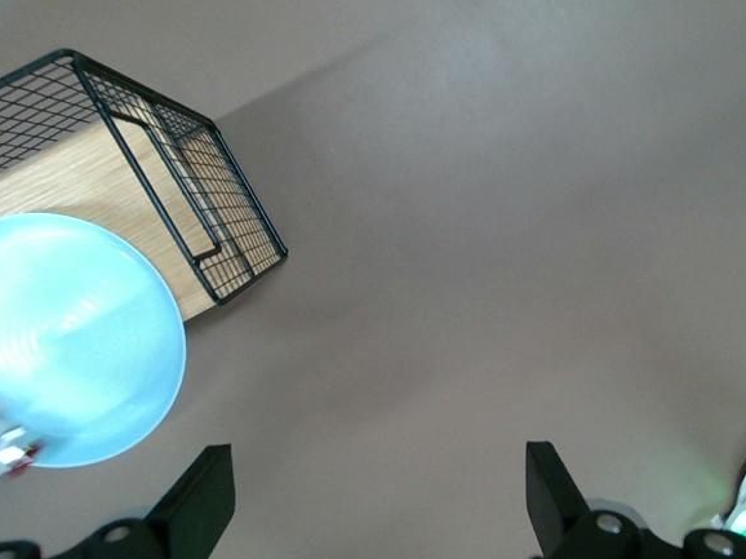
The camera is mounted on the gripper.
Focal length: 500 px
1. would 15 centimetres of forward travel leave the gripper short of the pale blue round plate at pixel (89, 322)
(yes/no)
yes
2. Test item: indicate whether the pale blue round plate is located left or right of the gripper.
left
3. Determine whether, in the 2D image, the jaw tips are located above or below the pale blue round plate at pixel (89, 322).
below
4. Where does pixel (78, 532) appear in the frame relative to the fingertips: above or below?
below
